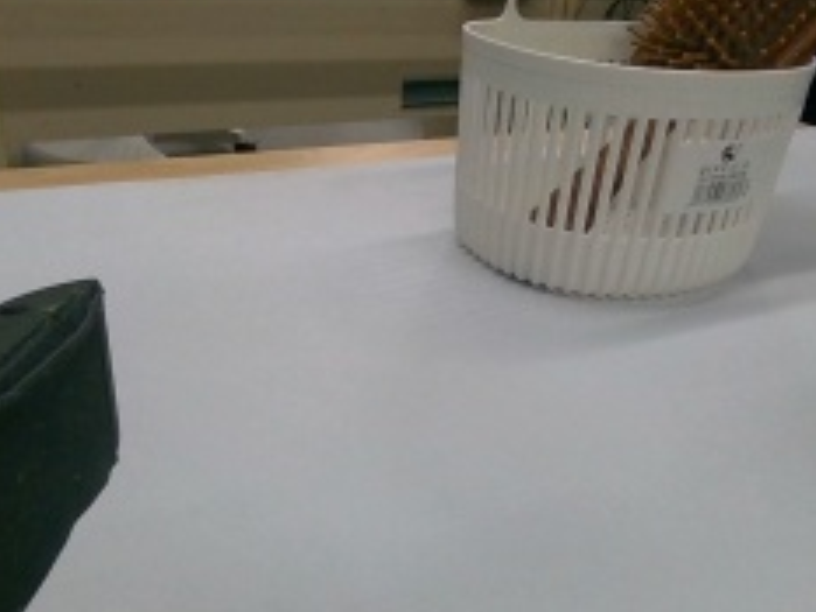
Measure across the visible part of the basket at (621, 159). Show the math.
Real size ≈ 13.8 cm
Edge pixels: (459, 121), (769, 196)
Size in the image = √((769 − 459)² + (196 − 121)²) = 319 px
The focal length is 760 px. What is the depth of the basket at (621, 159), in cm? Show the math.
Distance = focal length × real size / size in the image = 760 × 13.8 / 319 = 32.9 cm
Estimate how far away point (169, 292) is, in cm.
31.4
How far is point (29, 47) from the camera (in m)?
1.285
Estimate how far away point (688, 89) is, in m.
0.284
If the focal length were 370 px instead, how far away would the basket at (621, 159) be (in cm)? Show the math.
Distance = focal length × real size / size in the image = 370 × 13.8 / 319 = 16.0 cm
